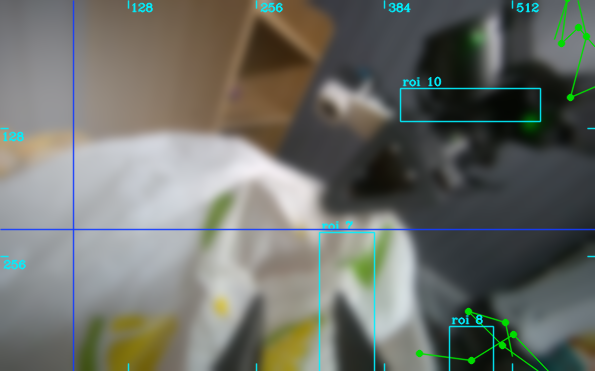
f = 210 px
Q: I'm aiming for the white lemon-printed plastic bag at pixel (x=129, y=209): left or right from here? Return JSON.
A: {"value": "left"}
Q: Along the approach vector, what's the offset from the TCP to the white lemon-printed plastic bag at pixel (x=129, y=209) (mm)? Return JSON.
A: {"value_mm": 34}
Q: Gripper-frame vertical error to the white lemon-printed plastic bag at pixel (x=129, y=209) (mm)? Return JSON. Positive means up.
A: {"up_mm": 28}
